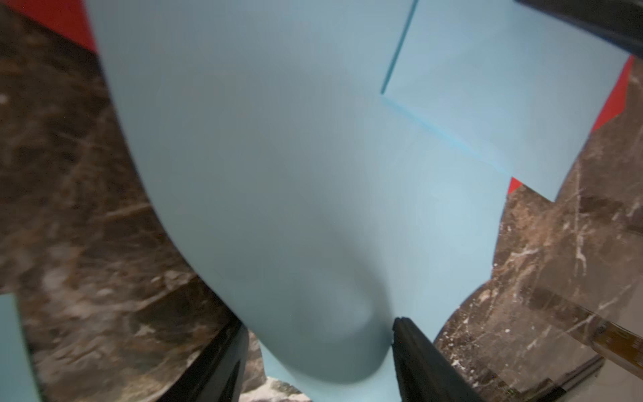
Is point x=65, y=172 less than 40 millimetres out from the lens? no
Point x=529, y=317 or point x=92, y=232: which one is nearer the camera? point x=92, y=232
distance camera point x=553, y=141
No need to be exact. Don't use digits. one hundred forty-eight millimetres
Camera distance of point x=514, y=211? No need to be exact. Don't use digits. one hundred fifty-eight millimetres
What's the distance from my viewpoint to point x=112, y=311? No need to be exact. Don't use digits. seventy-four millimetres
